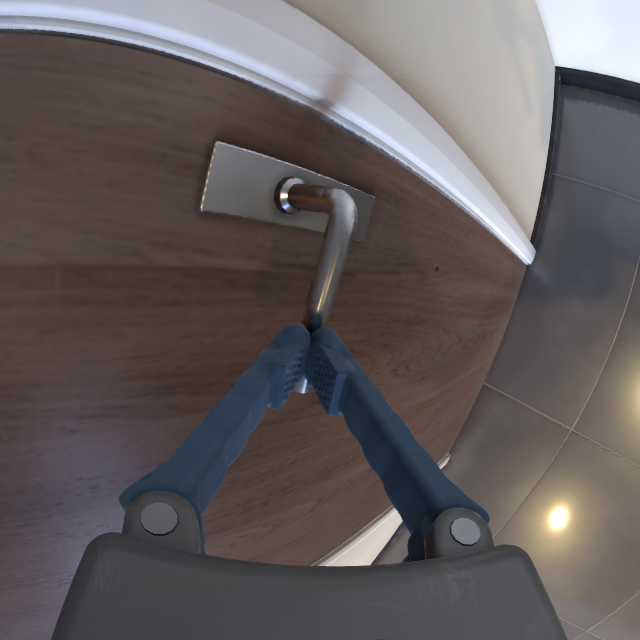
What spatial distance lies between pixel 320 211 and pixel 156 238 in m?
0.093

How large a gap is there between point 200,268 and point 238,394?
0.097m

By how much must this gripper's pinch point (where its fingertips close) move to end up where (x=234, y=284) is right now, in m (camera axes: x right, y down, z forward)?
(-0.048, -0.040, 0.023)

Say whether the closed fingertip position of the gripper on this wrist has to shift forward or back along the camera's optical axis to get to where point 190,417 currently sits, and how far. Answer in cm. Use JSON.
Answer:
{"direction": "forward", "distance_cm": 3.6}

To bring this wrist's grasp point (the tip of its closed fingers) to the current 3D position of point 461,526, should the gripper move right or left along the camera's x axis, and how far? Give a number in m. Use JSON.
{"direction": "right", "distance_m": 0.045}

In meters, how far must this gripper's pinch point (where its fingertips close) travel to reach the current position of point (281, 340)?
0.026

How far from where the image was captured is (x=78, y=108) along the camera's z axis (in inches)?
3.65

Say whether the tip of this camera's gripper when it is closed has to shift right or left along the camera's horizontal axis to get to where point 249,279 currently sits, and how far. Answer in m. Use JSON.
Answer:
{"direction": "left", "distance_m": 0.040}

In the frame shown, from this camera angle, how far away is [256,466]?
0.947ft

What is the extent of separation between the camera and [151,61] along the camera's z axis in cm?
10.4

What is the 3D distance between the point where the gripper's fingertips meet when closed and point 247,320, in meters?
0.062

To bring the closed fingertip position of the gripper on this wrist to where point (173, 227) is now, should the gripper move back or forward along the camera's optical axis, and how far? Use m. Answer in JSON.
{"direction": "back", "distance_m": 0.020}

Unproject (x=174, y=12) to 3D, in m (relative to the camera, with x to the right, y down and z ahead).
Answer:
(-0.071, -0.150, 0.088)

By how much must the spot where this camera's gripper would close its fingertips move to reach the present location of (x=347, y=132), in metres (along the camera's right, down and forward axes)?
(0.029, -0.166, 0.042)

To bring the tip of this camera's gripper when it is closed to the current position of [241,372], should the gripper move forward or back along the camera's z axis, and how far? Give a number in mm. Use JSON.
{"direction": "forward", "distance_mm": 55}

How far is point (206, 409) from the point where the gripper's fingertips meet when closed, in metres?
0.103

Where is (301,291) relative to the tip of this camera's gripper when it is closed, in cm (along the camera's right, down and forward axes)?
(-0.7, -3.9, 6.6)

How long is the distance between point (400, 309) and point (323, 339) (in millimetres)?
225

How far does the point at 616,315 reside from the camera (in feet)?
2.233

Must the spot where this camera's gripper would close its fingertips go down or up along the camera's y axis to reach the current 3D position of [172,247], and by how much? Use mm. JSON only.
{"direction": "up", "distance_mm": 58}
